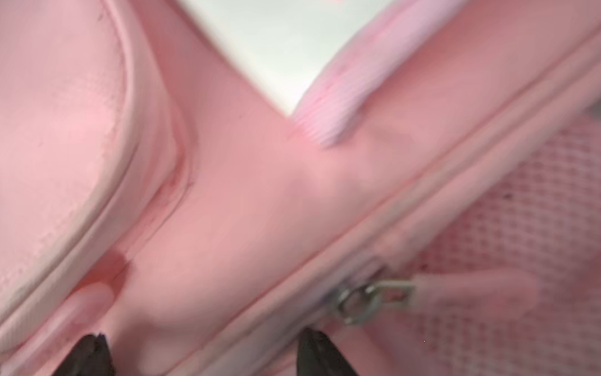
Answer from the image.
* **pixel [246, 179] distance to camera:** 9.2 centimeters
* **pixel [117, 216] depth from viewpoint:** 8.0 centimeters
* **pixel [269, 339] distance from lens:** 9.3 centimeters
* **pixel [326, 206] camera depth:** 8.9 centimeters
* **pixel [316, 366] z distance from camera:** 8.7 centimeters
